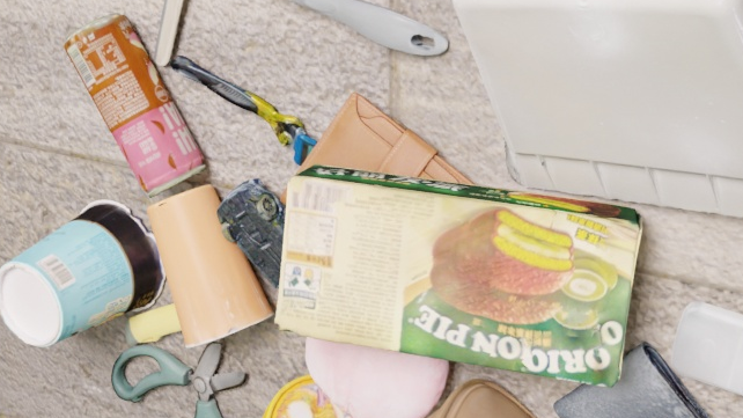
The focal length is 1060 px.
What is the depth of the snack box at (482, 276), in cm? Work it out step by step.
Edge pixels: (283, 242), (632, 297)
True span across the line of sight ~ 24.4 cm
Apparent span = sqrt((632 - 283)**2 + (297 - 242)**2) = 353 px
Depth = focal length * true span / apparent span = 1060 * 24.4 / 353 = 73.3 cm
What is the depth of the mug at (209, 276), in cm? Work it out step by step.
Edge pixels: (174, 195), (232, 334)
True span across the line of sight ~ 12.7 cm
Apparent span = sqrt((232 - 174)**2 + (334 - 195)**2) = 151 px
Depth = focal length * true span / apparent span = 1060 * 12.7 / 151 = 89.2 cm
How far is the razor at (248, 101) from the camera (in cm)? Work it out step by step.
Edge pixels: (177, 55), (307, 155)
True span across the line of sight ~ 13.1 cm
Apparent span = sqrt((307 - 177)**2 + (155 - 55)**2) = 164 px
Depth = focal length * true span / apparent span = 1060 * 13.1 / 164 = 84.7 cm
